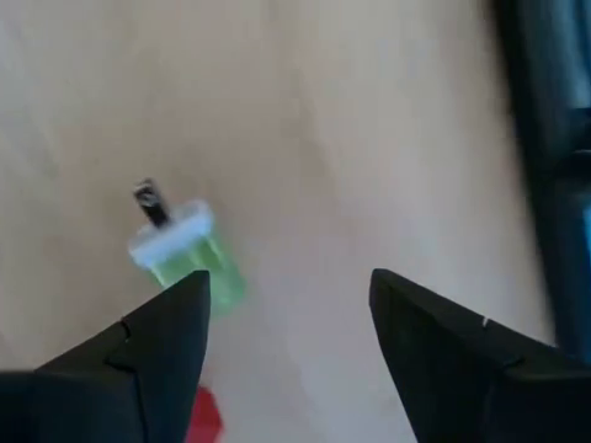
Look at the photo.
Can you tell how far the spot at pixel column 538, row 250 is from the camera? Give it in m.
It's about 0.232 metres away.
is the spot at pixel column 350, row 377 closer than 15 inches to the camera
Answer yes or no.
Yes.
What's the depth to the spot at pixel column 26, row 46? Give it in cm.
Roughly 12.2 centimetres.
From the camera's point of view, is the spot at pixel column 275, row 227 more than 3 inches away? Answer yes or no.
Yes.
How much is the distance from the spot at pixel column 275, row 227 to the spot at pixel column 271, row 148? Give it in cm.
The distance is about 3.3 centimetres.
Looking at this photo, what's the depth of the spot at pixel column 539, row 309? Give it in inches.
Looks like 9.7 inches.
